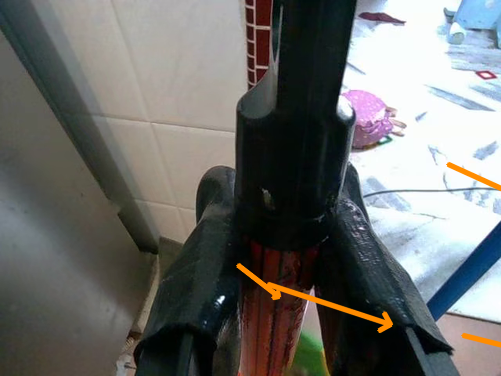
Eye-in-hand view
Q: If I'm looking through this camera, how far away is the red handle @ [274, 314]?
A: About 9.0 cm.
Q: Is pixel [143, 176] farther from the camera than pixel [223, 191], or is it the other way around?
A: Pixel [143, 176].
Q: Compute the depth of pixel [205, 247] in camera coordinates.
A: About 6.6 cm.
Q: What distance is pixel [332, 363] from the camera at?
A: About 6.8 cm.
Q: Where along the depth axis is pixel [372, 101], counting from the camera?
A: About 119.4 cm.
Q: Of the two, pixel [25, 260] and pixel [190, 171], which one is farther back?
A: Pixel [190, 171].
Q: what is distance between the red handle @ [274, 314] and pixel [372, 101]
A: About 124.2 cm.
